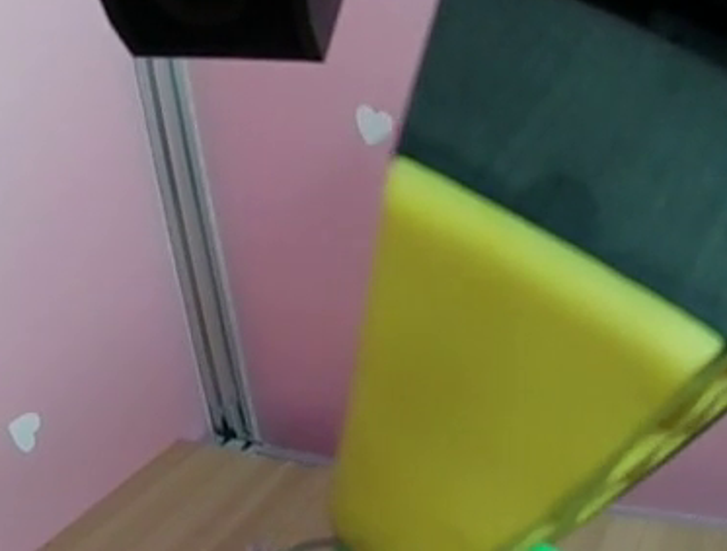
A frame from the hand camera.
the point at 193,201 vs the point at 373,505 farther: the point at 193,201
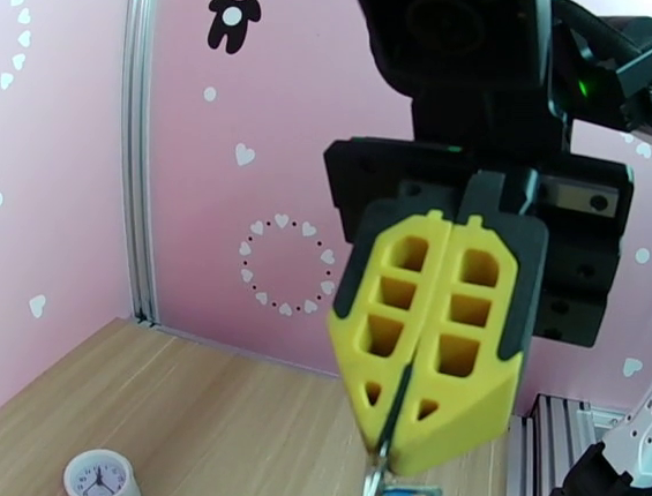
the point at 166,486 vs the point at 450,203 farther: the point at 166,486
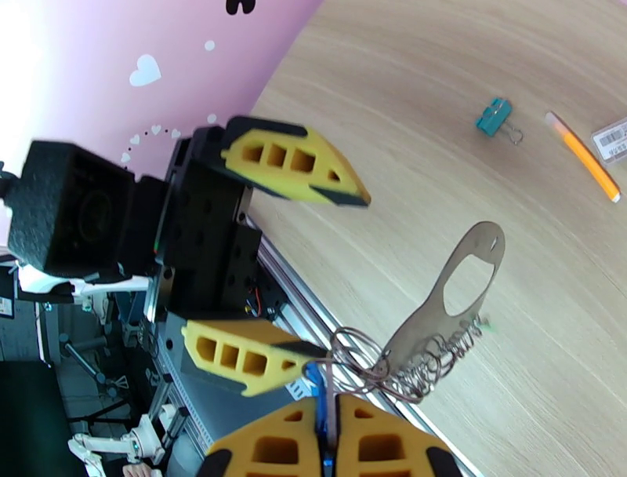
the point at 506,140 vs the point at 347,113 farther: the point at 347,113
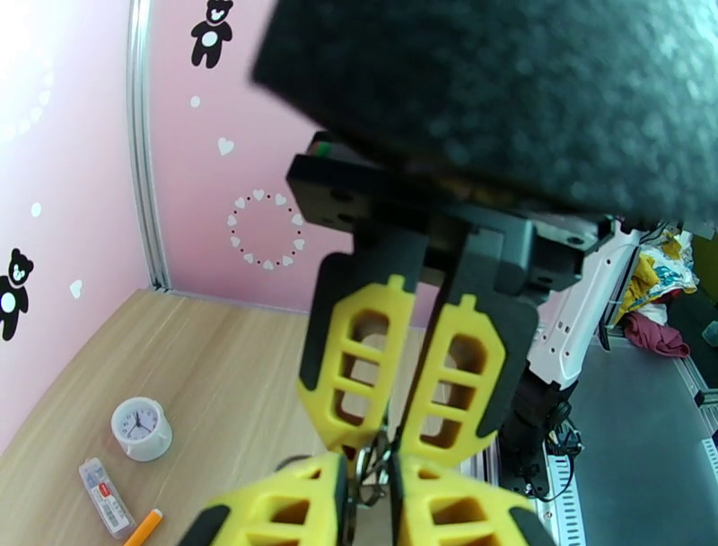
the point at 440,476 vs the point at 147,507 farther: the point at 147,507
